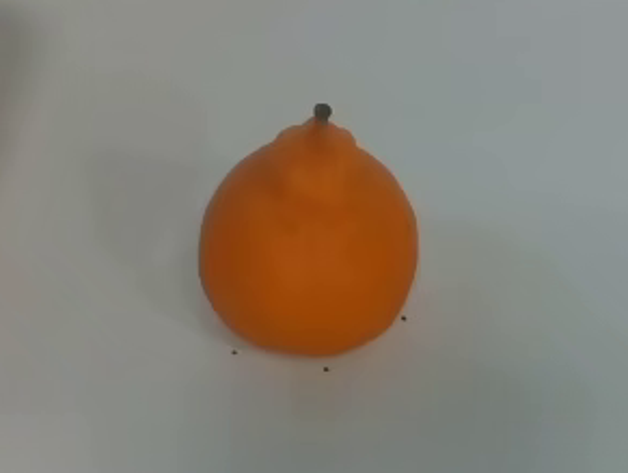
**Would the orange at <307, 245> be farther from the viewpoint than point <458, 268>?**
nope

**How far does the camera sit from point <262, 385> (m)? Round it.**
0.49 metres.

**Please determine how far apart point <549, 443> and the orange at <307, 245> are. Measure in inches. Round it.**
roughly 4 inches

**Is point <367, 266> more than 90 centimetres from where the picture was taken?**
nope

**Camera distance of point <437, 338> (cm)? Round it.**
Around 50 centimetres.

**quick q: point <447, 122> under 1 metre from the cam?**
yep

